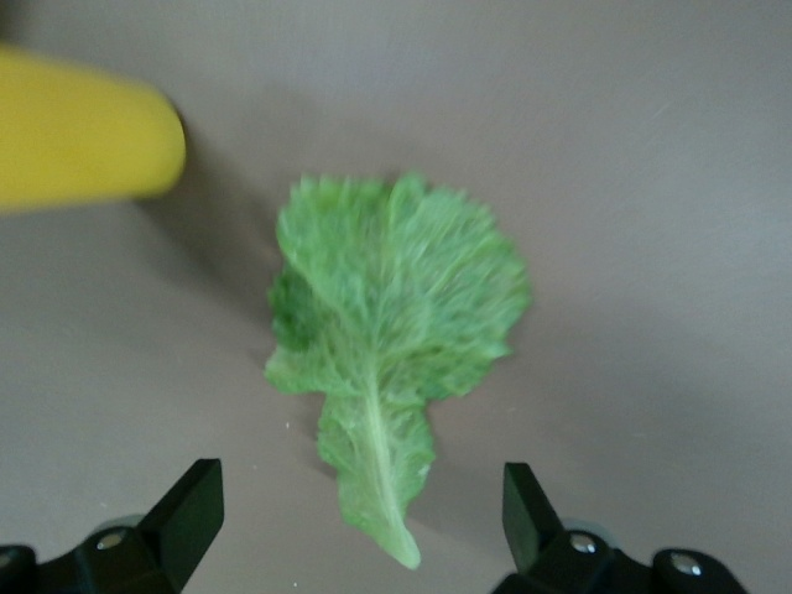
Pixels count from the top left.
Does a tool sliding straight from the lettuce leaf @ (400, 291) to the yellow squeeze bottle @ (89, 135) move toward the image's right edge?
no
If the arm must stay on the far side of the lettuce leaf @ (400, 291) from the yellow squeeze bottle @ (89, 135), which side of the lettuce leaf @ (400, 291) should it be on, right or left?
right
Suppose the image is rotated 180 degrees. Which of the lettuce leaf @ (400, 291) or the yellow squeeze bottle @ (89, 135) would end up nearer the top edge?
the lettuce leaf
